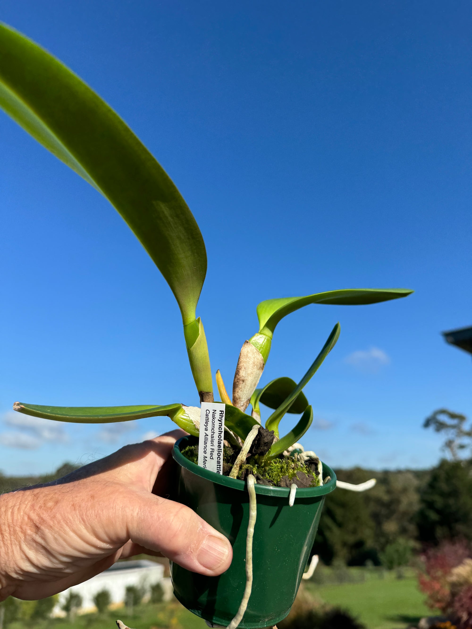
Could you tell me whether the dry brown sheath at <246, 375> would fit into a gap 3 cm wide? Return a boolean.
true
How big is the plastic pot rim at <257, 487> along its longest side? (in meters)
0.093 m
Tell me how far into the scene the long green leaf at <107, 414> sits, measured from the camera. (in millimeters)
273 mm
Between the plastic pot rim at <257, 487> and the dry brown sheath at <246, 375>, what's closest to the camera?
the plastic pot rim
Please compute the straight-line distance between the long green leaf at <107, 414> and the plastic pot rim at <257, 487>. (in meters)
0.094 m
